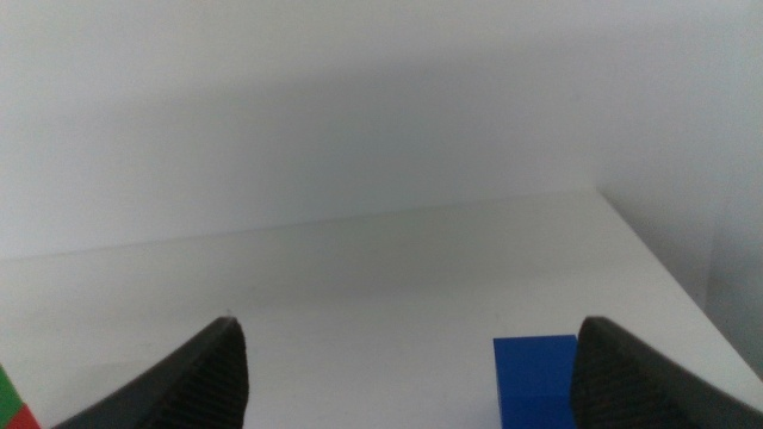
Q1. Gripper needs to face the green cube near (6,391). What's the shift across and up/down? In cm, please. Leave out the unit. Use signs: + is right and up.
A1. [-24.0, -14.9]

